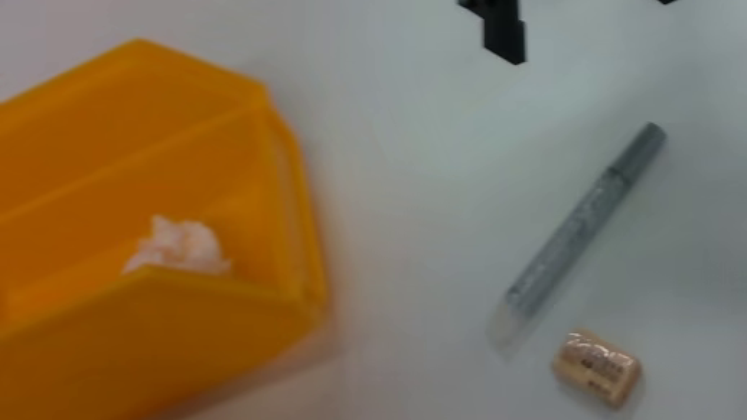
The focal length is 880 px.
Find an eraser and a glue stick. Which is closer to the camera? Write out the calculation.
Eraser: at (594, 365), depth ≈ 37.8 cm
Glue stick: at (577, 228), depth ≈ 41.6 cm
Comparison: 37.8 < 41.6
Answer: eraser
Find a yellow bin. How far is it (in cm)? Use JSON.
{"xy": [143, 273], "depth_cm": 34.8}
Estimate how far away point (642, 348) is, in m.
0.386
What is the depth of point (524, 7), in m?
0.526
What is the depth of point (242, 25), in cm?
61.1
